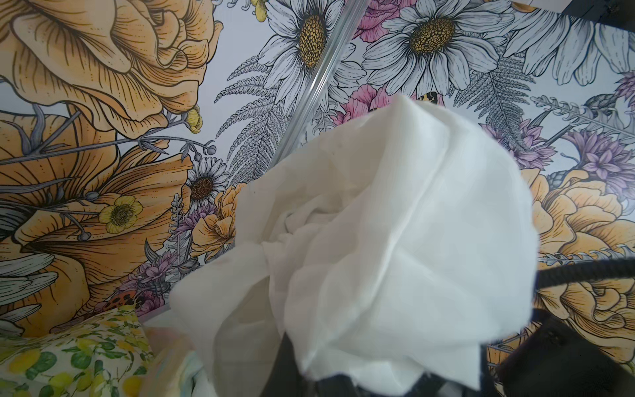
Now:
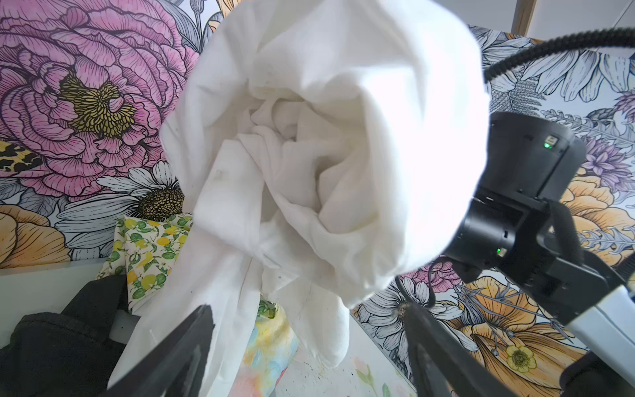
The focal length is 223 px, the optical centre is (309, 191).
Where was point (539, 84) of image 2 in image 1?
[526, 62]
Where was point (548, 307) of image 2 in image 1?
moved
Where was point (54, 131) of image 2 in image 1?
out of view
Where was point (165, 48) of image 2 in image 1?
out of view
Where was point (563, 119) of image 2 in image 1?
[558, 108]
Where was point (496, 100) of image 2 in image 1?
[476, 83]
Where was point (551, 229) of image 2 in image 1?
moved
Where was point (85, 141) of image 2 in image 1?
out of view
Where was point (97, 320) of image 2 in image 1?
out of view
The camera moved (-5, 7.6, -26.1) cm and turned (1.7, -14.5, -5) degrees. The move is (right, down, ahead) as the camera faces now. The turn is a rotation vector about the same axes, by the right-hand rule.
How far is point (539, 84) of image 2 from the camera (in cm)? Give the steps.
Match in image 1: (526, 62)
Lens distortion: small, but non-square pixels can throw off triangulation
Estimated depth ~ 60.0 cm
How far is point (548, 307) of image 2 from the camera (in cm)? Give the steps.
Match in image 1: it moved, so can't triangulate
Estimated depth ~ 18.6 cm
